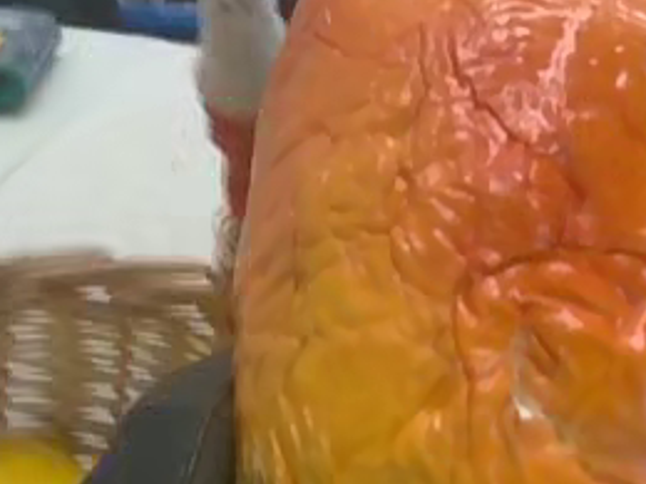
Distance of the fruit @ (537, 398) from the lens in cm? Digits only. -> 6.5
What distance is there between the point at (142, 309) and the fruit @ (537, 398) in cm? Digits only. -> 20.6
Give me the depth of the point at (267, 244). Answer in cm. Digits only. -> 8.0
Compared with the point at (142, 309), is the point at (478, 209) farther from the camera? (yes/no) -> no
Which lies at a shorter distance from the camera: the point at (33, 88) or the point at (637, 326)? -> point at (637, 326)
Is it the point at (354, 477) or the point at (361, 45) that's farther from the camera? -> point at (361, 45)
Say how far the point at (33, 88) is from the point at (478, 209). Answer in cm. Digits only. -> 59.0
